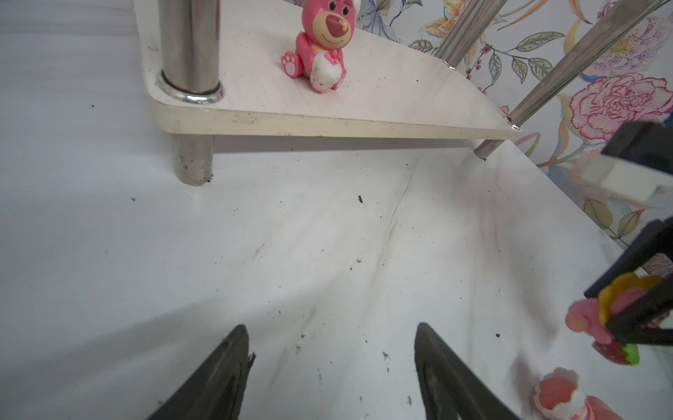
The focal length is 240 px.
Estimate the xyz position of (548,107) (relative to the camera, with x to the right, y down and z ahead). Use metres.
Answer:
(0.528, -0.222, 0.578)

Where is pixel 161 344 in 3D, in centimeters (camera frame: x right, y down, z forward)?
(-8.2, 6.3, 11.2)

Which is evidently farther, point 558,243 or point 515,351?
point 558,243

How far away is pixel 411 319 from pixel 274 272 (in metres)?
0.11

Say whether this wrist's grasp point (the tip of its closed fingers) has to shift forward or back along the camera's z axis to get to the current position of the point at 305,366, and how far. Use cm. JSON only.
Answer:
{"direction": "forward", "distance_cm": 3.7}

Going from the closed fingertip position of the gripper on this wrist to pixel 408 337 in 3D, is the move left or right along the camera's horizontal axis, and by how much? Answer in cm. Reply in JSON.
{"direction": "right", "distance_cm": 5.4}

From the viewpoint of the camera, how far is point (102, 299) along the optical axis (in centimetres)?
11.3

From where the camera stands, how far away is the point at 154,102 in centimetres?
11.3

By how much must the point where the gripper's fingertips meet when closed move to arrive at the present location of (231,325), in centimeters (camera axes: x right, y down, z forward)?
(-5.4, 1.1, 3.4)

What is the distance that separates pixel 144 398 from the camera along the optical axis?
0.10 metres

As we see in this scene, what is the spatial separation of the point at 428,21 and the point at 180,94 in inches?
30.25

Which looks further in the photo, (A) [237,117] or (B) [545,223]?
(B) [545,223]

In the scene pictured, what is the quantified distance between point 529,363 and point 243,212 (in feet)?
0.86

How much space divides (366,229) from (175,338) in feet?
0.48

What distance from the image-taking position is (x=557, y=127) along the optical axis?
1.864ft

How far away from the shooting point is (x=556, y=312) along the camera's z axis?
0.26m

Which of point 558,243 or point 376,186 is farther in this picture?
point 558,243

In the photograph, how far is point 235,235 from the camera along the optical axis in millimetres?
158

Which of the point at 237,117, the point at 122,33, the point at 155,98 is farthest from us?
the point at 122,33

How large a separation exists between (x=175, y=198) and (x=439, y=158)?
33.7 cm

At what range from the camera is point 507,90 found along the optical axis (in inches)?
25.20

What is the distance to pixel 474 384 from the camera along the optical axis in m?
0.06

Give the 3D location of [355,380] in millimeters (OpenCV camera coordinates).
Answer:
(13, 96, 138)

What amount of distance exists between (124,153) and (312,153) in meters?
0.14

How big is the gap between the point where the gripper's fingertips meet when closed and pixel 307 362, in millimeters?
53

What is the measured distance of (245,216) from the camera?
0.17 metres

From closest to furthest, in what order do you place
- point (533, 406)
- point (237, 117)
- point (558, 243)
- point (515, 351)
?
point (237, 117) → point (533, 406) → point (515, 351) → point (558, 243)
